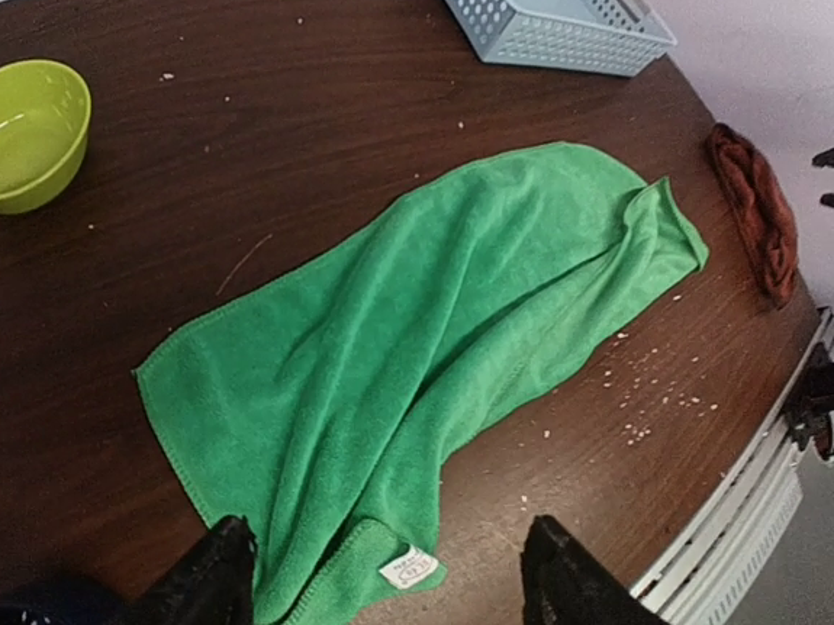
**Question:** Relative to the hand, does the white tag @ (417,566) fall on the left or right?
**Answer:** right

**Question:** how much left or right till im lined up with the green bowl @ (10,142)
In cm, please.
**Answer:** left: 26.4 centimeters

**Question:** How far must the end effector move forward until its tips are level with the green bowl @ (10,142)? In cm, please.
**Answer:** 21.8 centimeters

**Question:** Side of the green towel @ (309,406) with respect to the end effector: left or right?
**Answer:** left

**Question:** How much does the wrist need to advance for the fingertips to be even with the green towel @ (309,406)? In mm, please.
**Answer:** 161 millimeters

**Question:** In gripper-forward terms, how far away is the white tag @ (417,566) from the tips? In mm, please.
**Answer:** 95 millimeters

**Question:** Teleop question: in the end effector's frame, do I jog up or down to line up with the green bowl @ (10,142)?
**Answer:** up

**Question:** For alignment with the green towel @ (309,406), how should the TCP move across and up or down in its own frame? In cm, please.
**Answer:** left: 4.5 centimeters / down: 8.8 centimeters

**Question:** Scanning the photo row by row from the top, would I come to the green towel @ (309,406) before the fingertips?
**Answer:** yes

